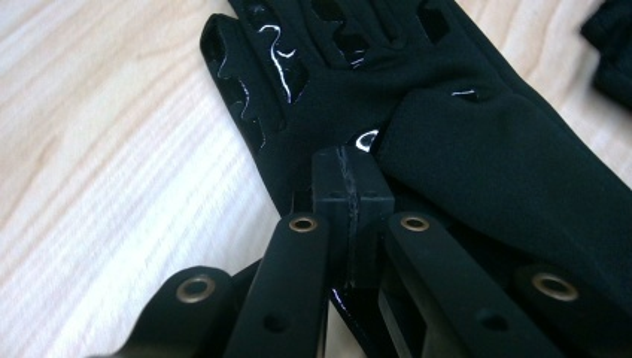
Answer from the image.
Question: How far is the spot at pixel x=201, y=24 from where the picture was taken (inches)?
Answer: 5.4

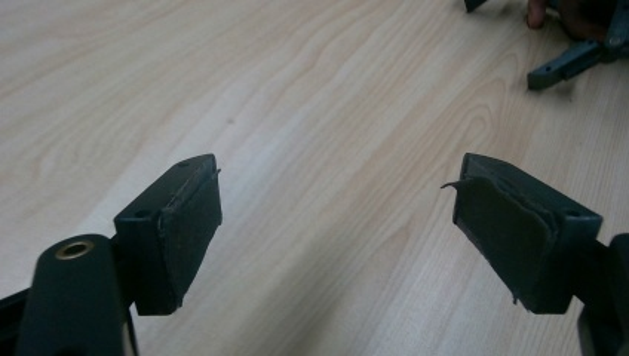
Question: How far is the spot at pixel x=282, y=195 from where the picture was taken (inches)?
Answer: 6.6

